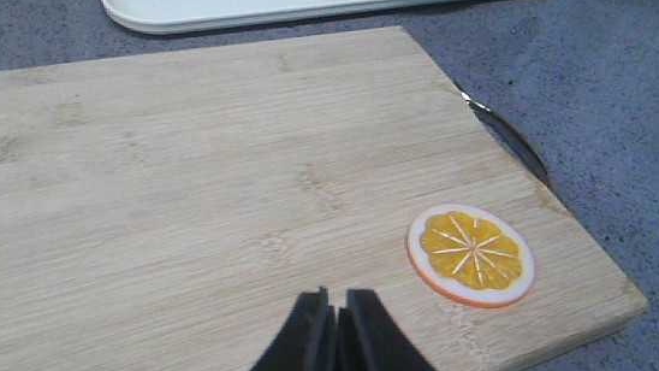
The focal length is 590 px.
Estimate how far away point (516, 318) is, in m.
0.252
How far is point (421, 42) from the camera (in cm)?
42.9
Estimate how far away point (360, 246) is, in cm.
26.8
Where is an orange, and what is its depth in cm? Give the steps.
Position in the image: (464, 249)
Edge pixels: (411, 225), (529, 285)
Span in pixels = sqrt((529 - 411)^2 + (285 - 225)^2) = 132 px
Physical span ≈ 5.8 cm
Distance from the camera = focal length * physical span / span in pixels = 590 * 5.8 / 132 = 25.9 cm
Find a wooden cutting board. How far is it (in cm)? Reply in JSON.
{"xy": [149, 204], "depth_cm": 26.8}
